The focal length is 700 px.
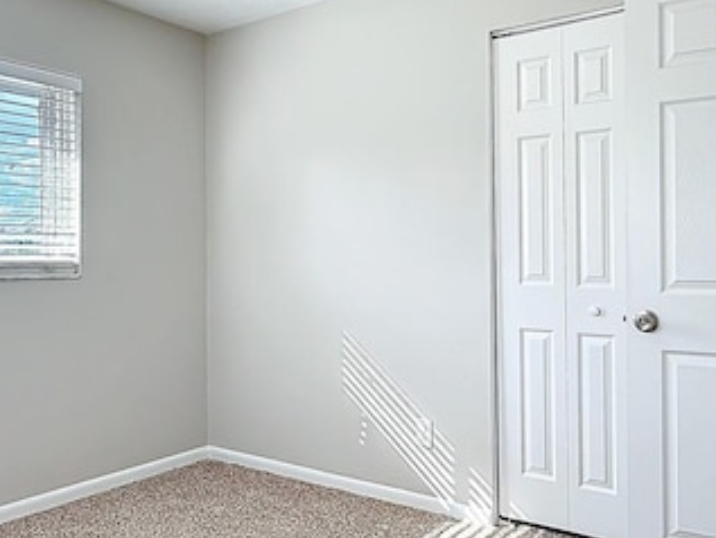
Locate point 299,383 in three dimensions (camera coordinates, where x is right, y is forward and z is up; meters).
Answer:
(-0.31, 3.76, -0.62)

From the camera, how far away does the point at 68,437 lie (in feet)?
11.3

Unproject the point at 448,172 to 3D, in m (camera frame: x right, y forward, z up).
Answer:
(0.42, 3.23, 0.43)

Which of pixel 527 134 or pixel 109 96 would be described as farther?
pixel 109 96

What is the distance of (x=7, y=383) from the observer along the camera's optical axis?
10.5ft

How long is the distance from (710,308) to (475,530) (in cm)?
144

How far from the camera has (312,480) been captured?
3671 mm

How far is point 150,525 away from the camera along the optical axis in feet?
10.1

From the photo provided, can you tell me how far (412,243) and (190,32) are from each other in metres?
1.87

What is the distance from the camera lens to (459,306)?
3194mm

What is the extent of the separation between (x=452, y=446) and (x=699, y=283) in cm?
141

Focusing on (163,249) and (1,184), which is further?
(163,249)

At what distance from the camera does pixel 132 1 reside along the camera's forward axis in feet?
12.0

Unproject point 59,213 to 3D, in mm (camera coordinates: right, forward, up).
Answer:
(-1434, 3448, 259)

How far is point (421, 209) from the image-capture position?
3323 millimetres

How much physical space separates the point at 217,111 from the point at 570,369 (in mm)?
2468

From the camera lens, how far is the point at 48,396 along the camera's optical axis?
3.36 meters

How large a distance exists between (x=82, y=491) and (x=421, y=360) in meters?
1.80

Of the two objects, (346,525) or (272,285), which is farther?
(272,285)

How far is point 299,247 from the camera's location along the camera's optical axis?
379cm

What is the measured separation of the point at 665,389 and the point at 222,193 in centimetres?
270
